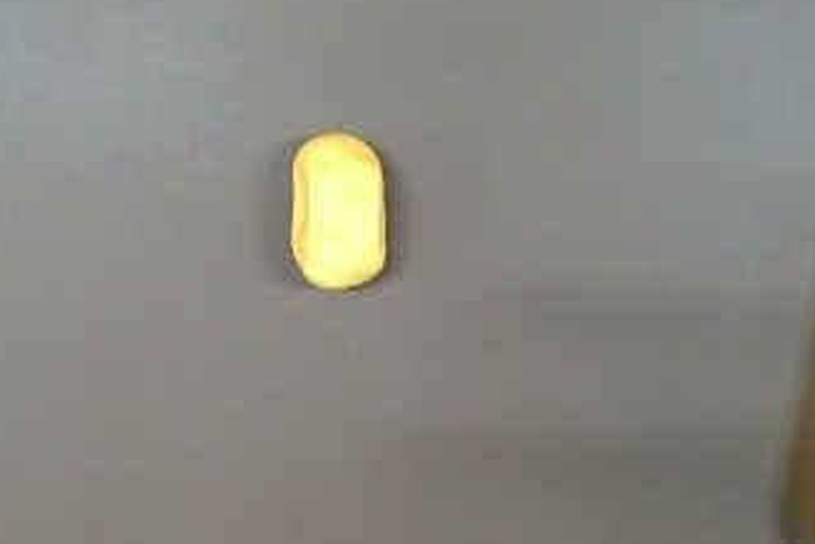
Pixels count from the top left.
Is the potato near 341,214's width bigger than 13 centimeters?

No

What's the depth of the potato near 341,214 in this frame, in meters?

0.567 meters

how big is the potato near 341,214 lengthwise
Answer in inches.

3.7 inches

